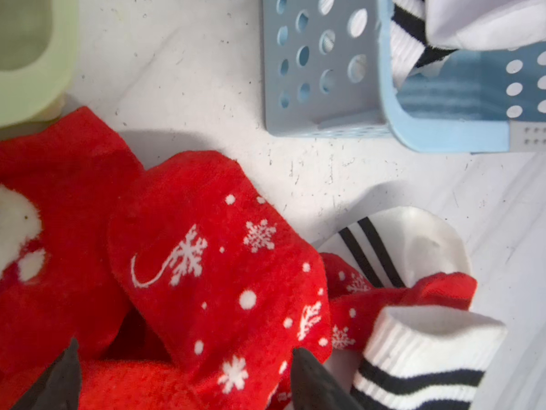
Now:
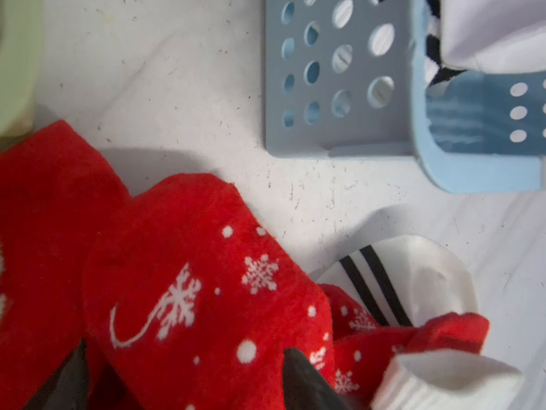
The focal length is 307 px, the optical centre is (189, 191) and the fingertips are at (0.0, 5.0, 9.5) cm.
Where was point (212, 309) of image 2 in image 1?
[217, 263]
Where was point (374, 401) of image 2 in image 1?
[366, 349]
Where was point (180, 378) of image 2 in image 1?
[190, 318]
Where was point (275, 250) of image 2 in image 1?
[273, 215]
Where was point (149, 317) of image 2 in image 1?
[163, 266]
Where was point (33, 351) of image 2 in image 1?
[68, 296]
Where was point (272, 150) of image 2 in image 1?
[272, 130]
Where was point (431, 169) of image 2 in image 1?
[399, 132]
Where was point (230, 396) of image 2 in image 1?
[233, 335]
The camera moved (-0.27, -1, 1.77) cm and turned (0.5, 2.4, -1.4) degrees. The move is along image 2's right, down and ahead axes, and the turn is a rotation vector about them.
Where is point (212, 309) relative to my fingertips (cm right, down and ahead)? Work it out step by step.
Same point in image 1: (217, 263)
Lens distortion: small
Corrected for the turn = (217, 263) rotated by (-0.5, -2.4, 1.4) degrees = (202, 266)
Disparity in y = 266 - 309 = -43 px
Pixels from centre = 266 - 191 = 75 px
Depth = (focal length × move down - pixels from centre × move ahead) / disparity = (307 × (-1) - 75 × 1.77) / (-43) = (-307 - 132.75) / (-43) = -439.75 / (-43) = 10.2 cm
Right of the camera ≈ 0.7 cm
Down from the camera ≈ 3.6 cm
Offset = (right, down, depth) - fingertips = (0.7, 3.6, 10.2) - (0.0, 5.0, 9.5) = (0.7, -1.4, 0.7) cm
Between the fingers? maybe
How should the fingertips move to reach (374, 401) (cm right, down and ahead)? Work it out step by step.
Same point in image 1: (366, 349)
Lens distortion: small
Corrected for the turn = (366, 349) rotated by (-0.5, -2.4, 1.4) degrees = (346, 353)
Disparity in y = 353 - 401 = -48 px
Pixels from centre = 353 - 191 = 162 px
Depth = (focal length × move down - pixels from centre × move ahead) / disparity = (307 × (-1) - 162 × 1.77) / (-48) = (-307 - 286.74) / (-48) = -593.74 / (-48) = 12.4 cm
Right of the camera ≈ 7.5 cm
Down from the camera ≈ 7.9 cm
Offset = (right, down, depth) - fingertips = (7.5, 7.9, 12.4) - (0.0, 5.0, 9.5) = (7.5, 2.9, 2.9) cm
Between the fingers? no
